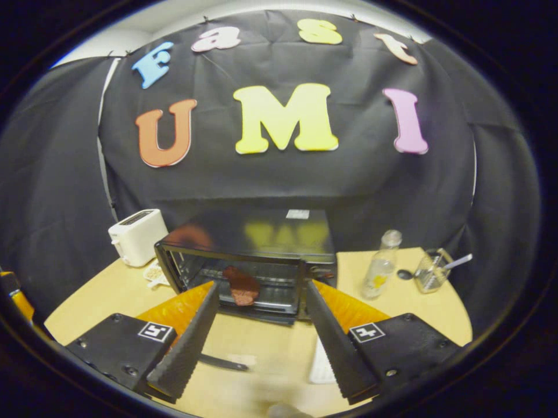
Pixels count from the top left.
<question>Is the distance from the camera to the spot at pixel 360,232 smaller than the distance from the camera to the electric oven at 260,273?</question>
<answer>no</answer>
